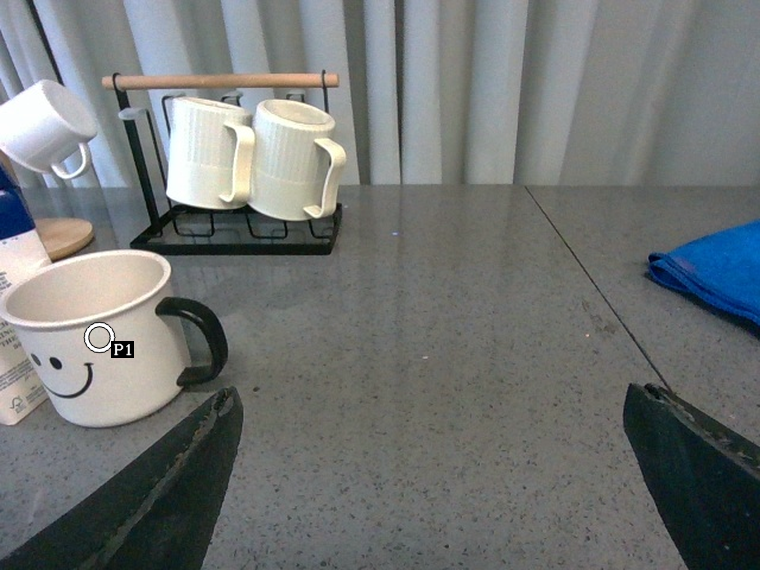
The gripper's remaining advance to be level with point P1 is 14.1 centimetres.
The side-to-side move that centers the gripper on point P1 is 16.9 centimetres to the left.
